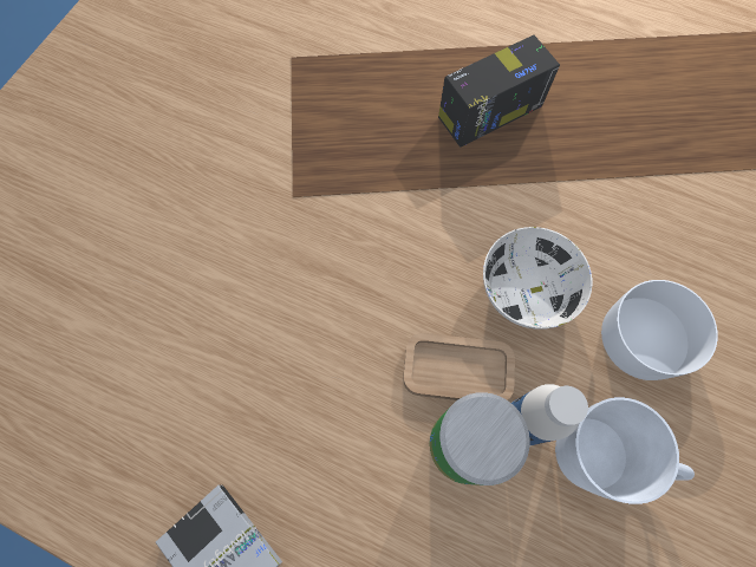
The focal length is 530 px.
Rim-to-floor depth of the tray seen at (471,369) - 8 millimetres
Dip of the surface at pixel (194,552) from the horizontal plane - 0 degrees
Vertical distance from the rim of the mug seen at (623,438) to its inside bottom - 82 millimetres
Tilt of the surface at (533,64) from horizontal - 0 degrees
